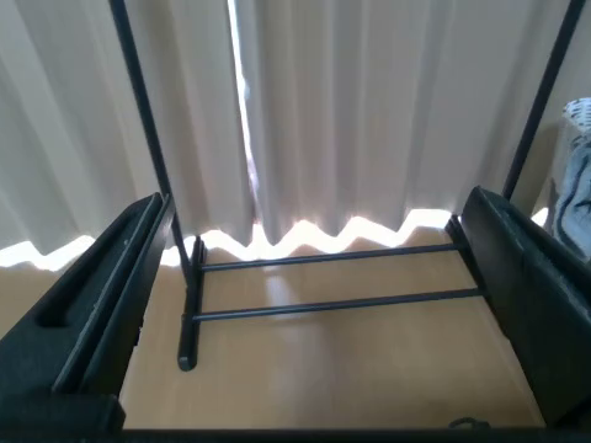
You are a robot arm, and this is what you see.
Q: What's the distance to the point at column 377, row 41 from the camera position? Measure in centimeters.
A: 86.1 centimeters
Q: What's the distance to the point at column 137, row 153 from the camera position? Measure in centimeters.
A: 99.8 centimeters
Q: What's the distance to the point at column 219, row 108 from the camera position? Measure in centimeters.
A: 91.9 centimeters
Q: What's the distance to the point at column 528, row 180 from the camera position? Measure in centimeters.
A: 111.9 centimeters
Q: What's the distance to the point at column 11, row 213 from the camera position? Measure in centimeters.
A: 108.0 centimeters
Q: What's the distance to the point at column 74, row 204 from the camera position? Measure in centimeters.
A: 111.6 centimeters
